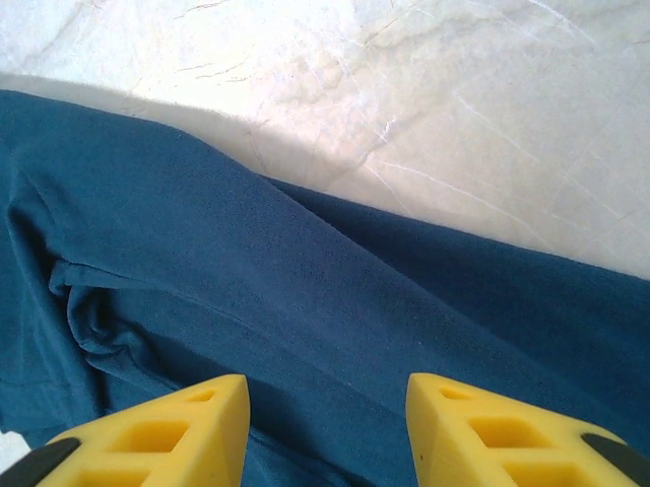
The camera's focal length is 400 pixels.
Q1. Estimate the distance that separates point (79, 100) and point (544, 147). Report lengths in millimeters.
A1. Approximately 239 millimetres.

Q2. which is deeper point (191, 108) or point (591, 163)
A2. It's point (191, 108).

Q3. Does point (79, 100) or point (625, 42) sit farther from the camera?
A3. Point (79, 100) is farther.

